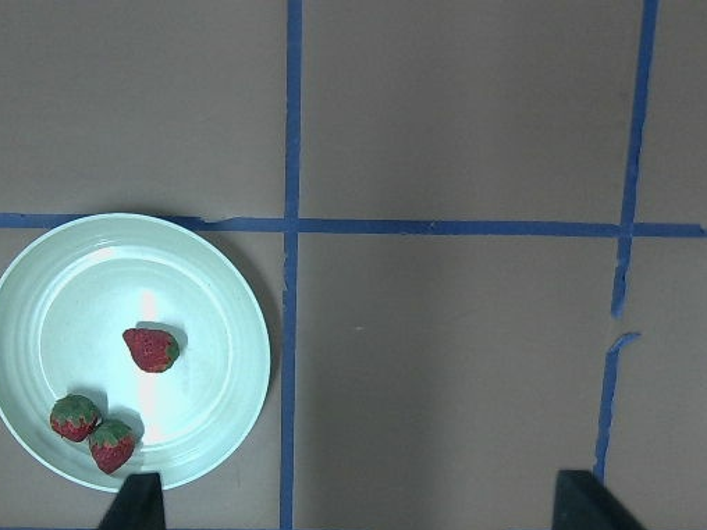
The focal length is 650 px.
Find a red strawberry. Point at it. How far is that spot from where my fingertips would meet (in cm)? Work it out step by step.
Where the fingertips would meet: at (357, 489), depth ≈ 15.9 cm
Red strawberry: at (152, 347), depth ≈ 44.2 cm
Ahead = object depth - fingertip depth = 44.2 - 15.9 = 28.3 cm
Right of the fingertips ≈ -11.9 cm
Down from the fingertips ≈ -2.8 cm
Straight-line distance = √(ahead² + right² + down²) = √(28.3² + (-11.9)² + (-2.8)²) = 30.8 cm
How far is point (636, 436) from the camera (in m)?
0.49
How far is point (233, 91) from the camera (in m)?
0.44
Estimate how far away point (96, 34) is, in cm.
43.2
